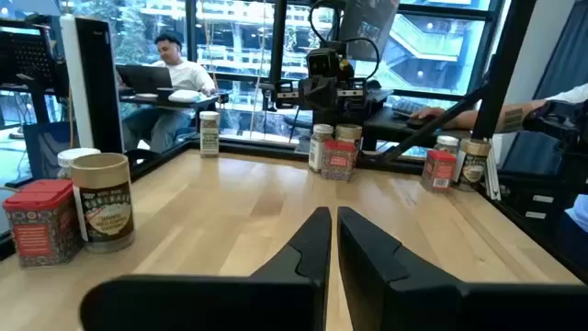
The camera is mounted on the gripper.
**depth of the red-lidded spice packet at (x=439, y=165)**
About 0.619m.

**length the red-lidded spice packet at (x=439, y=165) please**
About 0.086m.

